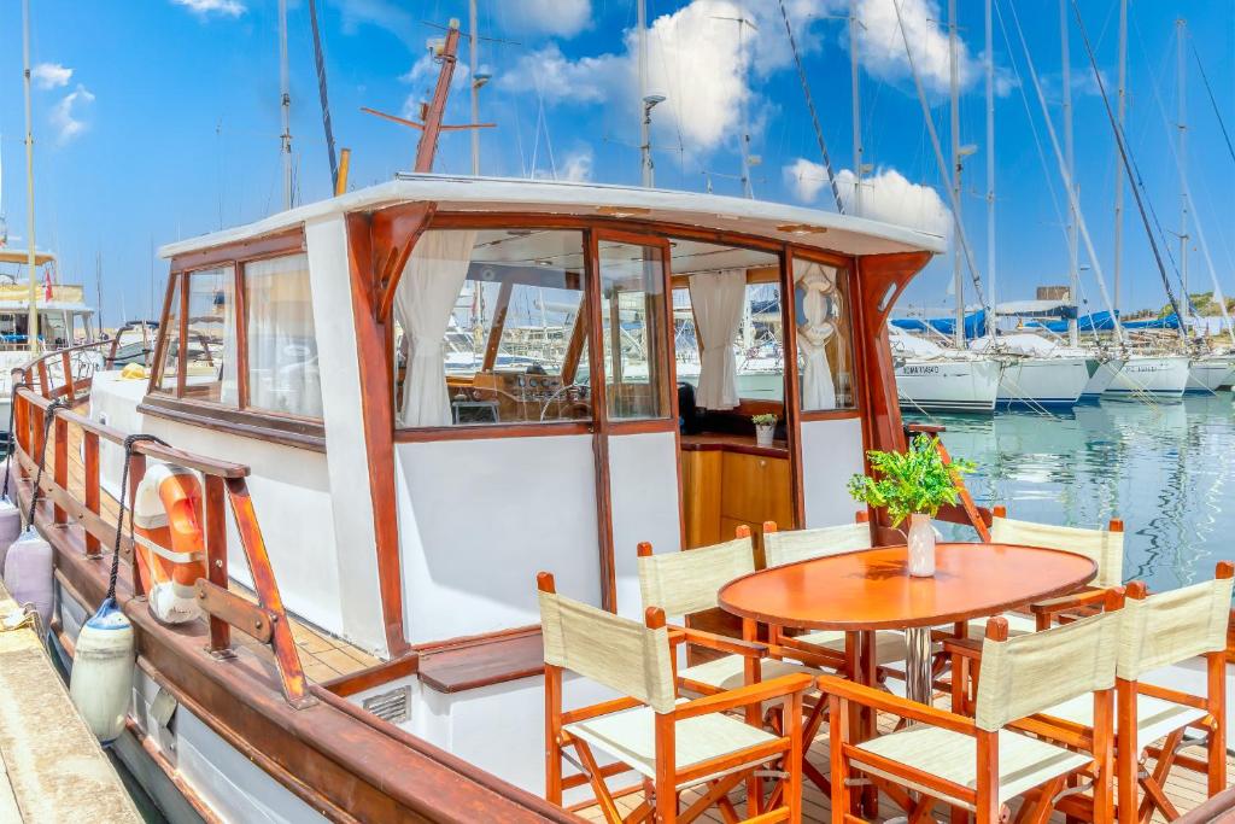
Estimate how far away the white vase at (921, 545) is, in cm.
347.3
